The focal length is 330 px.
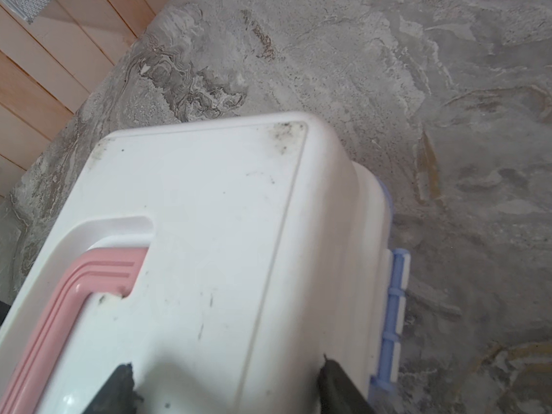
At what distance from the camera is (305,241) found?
0.10 metres

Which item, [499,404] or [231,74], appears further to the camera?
[231,74]

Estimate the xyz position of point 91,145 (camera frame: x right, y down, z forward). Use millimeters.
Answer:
(-267, -83, 428)

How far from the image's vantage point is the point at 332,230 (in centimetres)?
10.5

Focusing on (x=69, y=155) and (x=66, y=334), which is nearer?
(x=66, y=334)

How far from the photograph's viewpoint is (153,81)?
432 millimetres

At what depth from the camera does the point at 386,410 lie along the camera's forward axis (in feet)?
0.59

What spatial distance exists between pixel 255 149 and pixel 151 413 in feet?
0.27

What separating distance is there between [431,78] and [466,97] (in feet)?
0.10

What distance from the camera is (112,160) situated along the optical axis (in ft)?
0.48

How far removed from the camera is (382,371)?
12.7 cm

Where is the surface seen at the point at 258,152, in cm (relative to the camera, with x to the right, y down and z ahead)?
(-0.7, -1.8, 11.3)

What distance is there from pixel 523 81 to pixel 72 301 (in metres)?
0.28

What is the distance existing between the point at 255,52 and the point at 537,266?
11.75 inches

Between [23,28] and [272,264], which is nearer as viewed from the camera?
[272,264]

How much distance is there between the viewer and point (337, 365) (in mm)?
94

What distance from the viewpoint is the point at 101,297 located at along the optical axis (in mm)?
114

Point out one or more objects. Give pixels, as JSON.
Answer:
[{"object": "blue hinges", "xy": [394, 315]}]
